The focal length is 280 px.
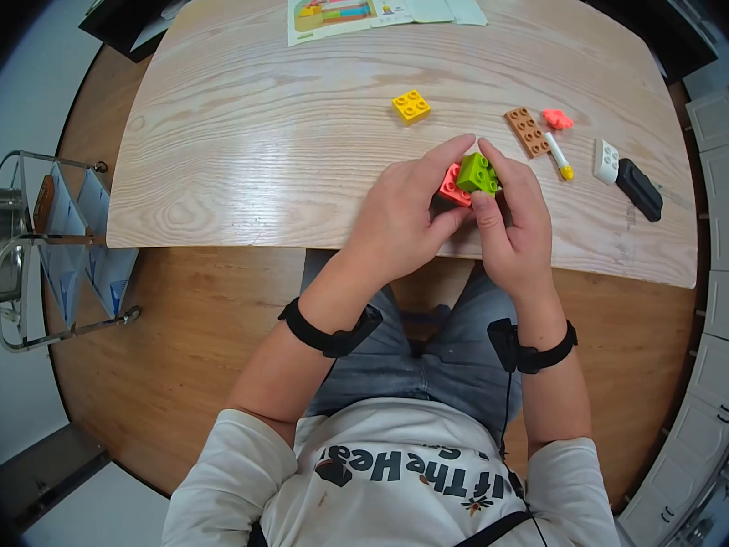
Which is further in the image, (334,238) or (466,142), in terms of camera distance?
(334,238)

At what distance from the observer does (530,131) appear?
0.257 m

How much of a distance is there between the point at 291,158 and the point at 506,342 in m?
0.336

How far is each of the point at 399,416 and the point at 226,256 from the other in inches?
39.72

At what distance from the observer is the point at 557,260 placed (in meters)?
0.274

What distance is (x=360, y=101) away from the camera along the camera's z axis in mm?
289

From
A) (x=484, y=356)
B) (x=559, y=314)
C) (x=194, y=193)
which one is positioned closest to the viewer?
(x=559, y=314)

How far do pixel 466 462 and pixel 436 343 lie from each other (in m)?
0.256

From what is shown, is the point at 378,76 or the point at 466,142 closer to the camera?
the point at 466,142

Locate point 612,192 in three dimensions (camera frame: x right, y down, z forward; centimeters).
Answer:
(33.4, -11.7, 25.7)

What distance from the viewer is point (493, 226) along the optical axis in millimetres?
221

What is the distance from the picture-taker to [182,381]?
1121 millimetres

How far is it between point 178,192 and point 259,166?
134 millimetres

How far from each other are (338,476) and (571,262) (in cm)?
35.1

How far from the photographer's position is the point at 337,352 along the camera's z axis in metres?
0.289

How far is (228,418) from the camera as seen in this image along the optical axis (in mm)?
251

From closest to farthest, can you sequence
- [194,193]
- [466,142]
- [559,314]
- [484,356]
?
[466,142] → [559,314] → [194,193] → [484,356]

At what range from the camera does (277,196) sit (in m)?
0.306

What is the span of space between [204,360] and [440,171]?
1.240 m

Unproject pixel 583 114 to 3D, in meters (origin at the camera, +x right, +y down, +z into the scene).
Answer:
(0.299, -0.228, 0.253)

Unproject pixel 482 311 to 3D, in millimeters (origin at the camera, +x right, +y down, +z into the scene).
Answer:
(211, 66, 469)

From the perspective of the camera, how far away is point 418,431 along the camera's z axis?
11.89 inches

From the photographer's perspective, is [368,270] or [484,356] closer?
[368,270]
